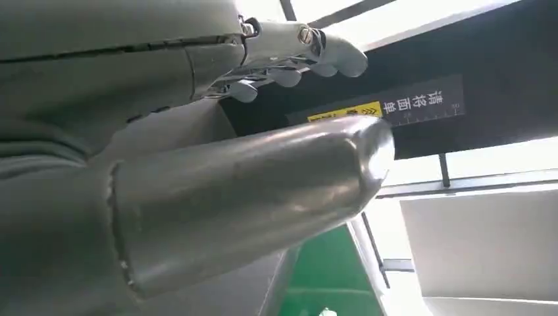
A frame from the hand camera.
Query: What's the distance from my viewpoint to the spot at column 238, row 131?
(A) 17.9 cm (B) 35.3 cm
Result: (B) 35.3 cm
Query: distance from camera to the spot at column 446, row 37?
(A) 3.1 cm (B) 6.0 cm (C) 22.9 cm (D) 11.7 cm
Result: (C) 22.9 cm
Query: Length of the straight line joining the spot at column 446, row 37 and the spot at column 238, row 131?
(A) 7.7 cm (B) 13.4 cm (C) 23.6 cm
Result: (C) 23.6 cm
